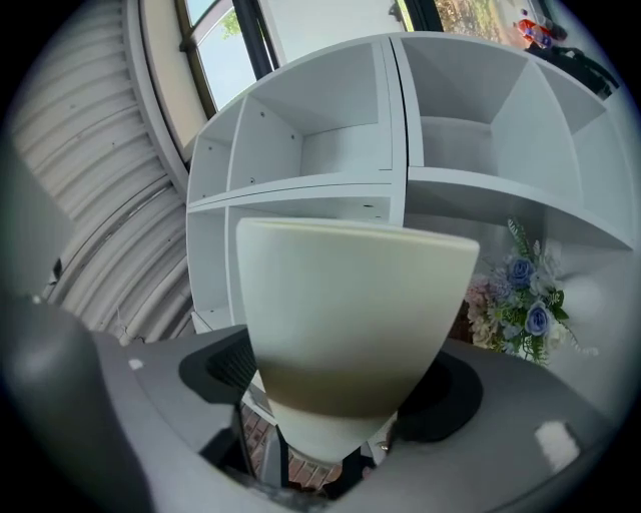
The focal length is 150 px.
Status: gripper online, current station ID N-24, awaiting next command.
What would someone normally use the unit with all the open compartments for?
Storing or displaying things
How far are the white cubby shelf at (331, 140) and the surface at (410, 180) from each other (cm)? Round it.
around 37 cm
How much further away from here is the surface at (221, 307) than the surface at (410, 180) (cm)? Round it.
around 41 cm
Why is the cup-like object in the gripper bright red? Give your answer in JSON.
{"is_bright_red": false, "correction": "The object in the gripper is cream or off-white, not bright red."}
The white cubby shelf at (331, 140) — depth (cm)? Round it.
around 39 cm
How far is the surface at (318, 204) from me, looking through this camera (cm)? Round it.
around 24 cm
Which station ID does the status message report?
The status message reports station ID N-24.
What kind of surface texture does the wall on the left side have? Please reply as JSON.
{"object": "left wall", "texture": "corrugated, with parallel ridges"}
